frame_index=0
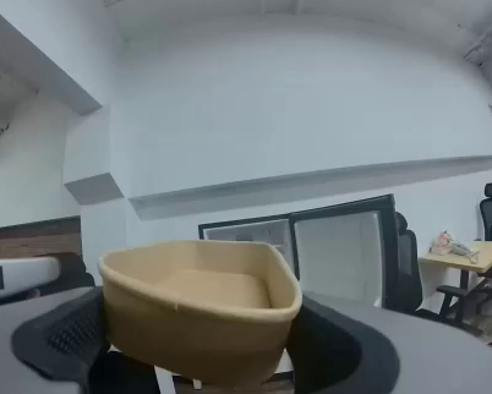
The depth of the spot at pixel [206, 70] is 4 feet.
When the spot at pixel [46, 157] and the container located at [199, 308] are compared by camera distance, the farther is the spot at pixel [46, 157].
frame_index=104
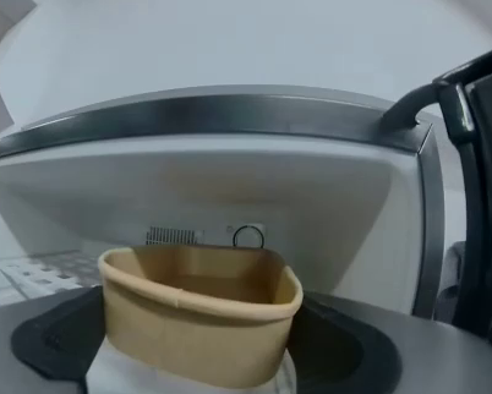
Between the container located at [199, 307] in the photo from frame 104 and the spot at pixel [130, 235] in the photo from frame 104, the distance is 1 foot.
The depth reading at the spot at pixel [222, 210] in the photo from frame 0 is 4 feet.
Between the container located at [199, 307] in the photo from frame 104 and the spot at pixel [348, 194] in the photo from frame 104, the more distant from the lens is the spot at pixel [348, 194] in the photo from frame 104.
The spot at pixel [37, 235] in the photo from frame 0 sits 3 feet from the camera.
